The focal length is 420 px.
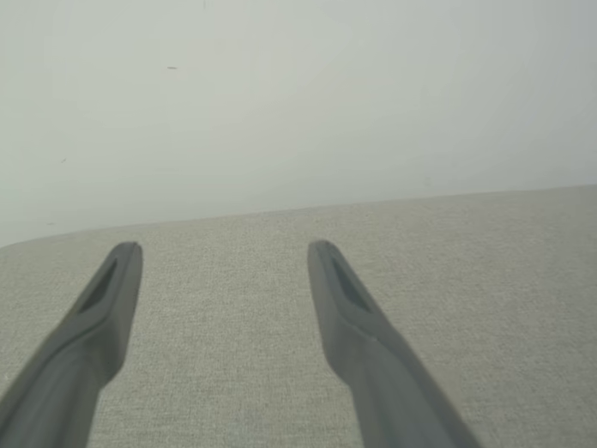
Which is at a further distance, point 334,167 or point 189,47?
point 334,167

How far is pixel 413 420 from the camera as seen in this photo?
6.4cm

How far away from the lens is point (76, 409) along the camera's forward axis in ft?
0.226

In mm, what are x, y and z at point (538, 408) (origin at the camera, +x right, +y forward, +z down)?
(130, 243, 100)

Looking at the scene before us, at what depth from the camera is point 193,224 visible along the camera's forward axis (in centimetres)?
48.7

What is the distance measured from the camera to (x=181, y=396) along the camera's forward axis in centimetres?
25.5

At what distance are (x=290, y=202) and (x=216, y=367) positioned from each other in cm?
44.5

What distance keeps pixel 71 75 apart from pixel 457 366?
0.619 m

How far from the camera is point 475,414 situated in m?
0.240

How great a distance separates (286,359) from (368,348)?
217 mm

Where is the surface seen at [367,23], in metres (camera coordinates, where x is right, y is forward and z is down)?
(0.095, 0.591, -0.276)

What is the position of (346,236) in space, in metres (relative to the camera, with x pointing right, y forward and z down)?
(0.047, 0.423, 0.012)

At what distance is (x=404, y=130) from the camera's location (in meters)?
0.663

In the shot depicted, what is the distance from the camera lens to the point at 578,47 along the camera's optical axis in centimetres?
63.1

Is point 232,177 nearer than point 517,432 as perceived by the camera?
No

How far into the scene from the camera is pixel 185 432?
0.770ft

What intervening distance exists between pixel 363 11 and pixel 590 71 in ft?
1.131

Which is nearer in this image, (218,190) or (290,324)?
(290,324)

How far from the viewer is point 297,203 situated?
700 mm

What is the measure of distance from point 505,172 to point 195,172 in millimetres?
495

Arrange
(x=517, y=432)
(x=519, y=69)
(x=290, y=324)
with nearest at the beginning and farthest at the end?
(x=517, y=432) < (x=290, y=324) < (x=519, y=69)

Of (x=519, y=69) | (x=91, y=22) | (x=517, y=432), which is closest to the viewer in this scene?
(x=517, y=432)

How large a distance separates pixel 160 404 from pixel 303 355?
9.6 cm
